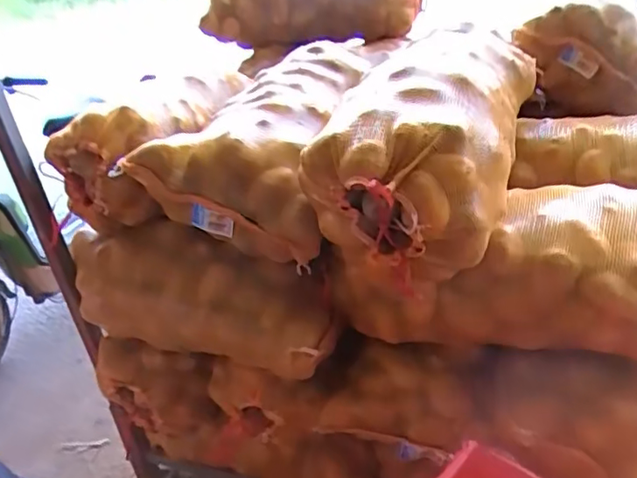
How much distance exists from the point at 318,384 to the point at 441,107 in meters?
0.609

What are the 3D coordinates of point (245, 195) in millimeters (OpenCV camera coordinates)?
(-133, -79, 1026)

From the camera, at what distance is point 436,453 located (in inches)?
41.90

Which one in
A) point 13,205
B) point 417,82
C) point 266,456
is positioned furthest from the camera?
point 13,205

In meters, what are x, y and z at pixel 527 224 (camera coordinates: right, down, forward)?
(0.355, -0.025, 0.958)

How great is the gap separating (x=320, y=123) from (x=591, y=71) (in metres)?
0.642

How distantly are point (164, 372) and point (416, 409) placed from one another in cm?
58.2

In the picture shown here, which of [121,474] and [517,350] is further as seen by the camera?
[121,474]

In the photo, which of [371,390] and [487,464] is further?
[371,390]

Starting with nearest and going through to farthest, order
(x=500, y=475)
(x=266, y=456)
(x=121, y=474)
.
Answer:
(x=500, y=475) < (x=266, y=456) < (x=121, y=474)

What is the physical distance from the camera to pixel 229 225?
1.048m

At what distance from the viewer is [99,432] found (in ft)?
6.304

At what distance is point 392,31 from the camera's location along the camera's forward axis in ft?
6.016

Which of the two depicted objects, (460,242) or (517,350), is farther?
(517,350)

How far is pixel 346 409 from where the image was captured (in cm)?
110.1

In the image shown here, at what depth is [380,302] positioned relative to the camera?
1052 millimetres

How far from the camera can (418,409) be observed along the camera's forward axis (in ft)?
3.475

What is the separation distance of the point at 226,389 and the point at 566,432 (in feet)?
2.249

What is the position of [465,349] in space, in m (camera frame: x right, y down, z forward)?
(0.266, 0.201, 1.021)

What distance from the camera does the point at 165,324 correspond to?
1.175m

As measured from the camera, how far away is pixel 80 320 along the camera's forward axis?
1.332m

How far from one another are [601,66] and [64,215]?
134.9 centimetres
